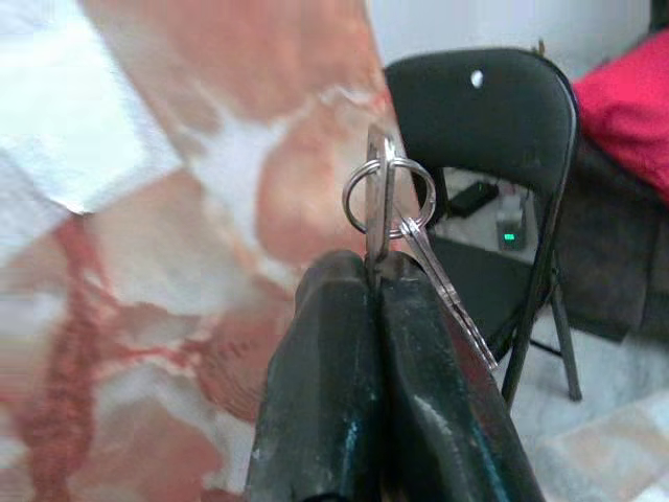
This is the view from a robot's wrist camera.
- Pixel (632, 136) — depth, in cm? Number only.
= 60.6
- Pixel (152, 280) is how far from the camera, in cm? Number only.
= 12.8
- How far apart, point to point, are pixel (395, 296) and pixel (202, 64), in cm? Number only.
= 10.2
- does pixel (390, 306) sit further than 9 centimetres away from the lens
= No
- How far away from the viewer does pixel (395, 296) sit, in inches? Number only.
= 2.7
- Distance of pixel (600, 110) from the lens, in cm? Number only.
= 62.2
